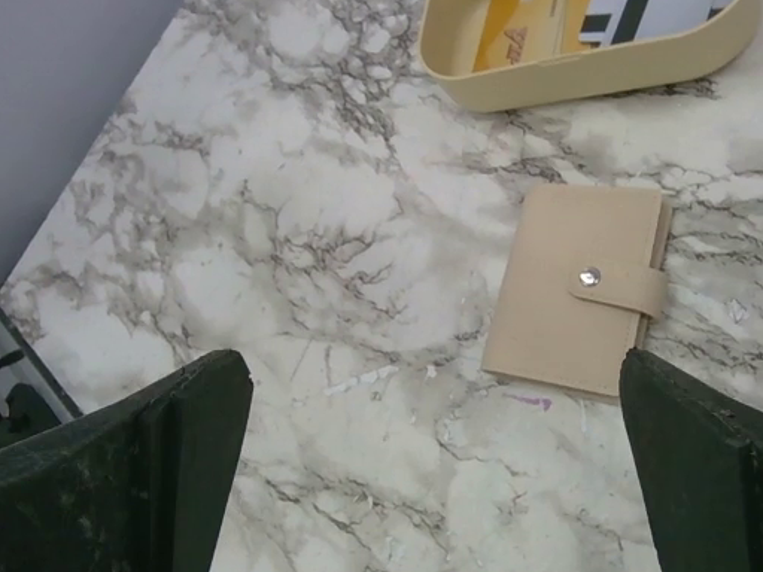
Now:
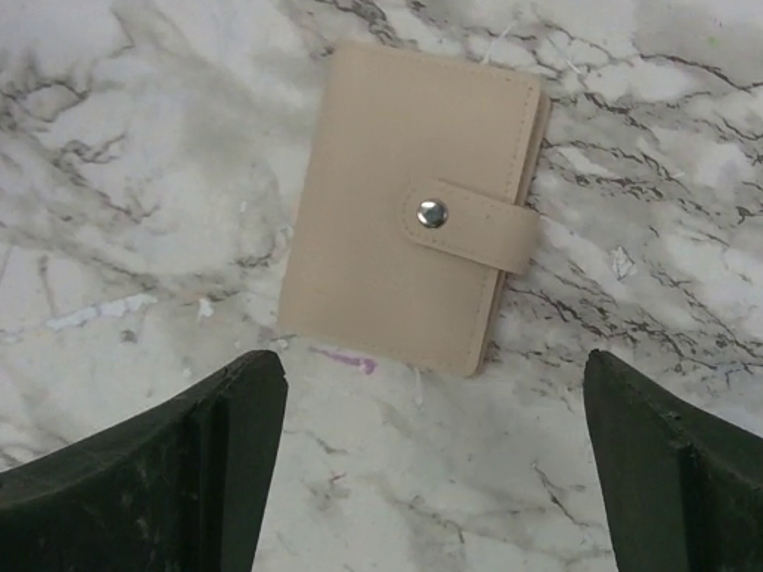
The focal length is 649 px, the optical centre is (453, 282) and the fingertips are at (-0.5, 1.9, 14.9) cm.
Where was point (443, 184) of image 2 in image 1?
[596, 258]
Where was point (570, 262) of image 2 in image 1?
[696, 314]
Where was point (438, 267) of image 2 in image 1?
[595, 314]
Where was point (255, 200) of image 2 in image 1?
[471, 295]
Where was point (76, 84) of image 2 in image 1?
[366, 238]
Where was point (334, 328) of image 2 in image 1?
[519, 365]
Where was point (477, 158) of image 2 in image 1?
[621, 241]
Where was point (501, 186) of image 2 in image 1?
[638, 256]
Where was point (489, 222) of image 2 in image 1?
[631, 279]
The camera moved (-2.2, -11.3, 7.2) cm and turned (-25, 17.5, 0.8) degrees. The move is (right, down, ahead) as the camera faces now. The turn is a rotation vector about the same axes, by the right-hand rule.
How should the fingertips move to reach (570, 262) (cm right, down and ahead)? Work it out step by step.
In image 1: (696, 314)
Lens distortion: small
With the camera's turn undone = (696, 314) rotated by (25, -17.5, -0.8) degrees = (493, 21)
Disparity in y = 21 - 262 = -241 px
Pixels from centre = 21 - 282 = -261 px
Depth = (focal length * move down - pixels from centre * move ahead) / disparity = (649 * (-11.3) - (-261) * 7.2) / (-241) = (-7333.7 - (-1879.2)) / (-241) = -5454.5 / (-241) = 22.6 cm
Right of the camera = (x - centre x) * depth / focal length = (570 - 453) * 22.6 / 649 = 4.1 cm
Down from the camera = (y - centre y) * depth / focal length = (262 - 282) * 22.6 / 649 = -0.7 cm
From the fingertips = (right, down, depth) - fingertips = (4.1, -0.7, 22.6) - (-0.5, 1.9, 14.9) = (4.6, -2.6, 7.7) cm
Between the fingers? no
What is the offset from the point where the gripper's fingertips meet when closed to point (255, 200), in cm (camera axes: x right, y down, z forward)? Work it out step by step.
In image 1: (471, 295)
Lens distortion: small
With the camera's turn undone = (471, 295) rotated by (25, -17.5, -0.8) degrees = (254, -12)
Disparity in y = -12 - 200 = -212 px
Pixels from centre = -12 - 282 = -294 px
Depth = (focal length * move down - pixels from centre * move ahead) / disparity = (649 * (-11.3) - (-294) * 7.2) / (-212) = (-7333.7 - (-2116.8)) / (-212) = -5216.9 / (-212) = 24.6 cm
Right of the camera = (x - centre x) * depth / focal length = (255 - 453) * 24.6 / 649 = -7.5 cm
Down from the camera = (y - centre y) * depth / focal length = (200 - 282) * 24.6 / 649 = -3.1 cm
From the fingertips = (right, down, depth) - fingertips = (-7.5, -3.1, 24.6) - (-0.5, 1.9, 14.9) = (-7.0, -5.0, 9.7) cm
Between the fingers? no
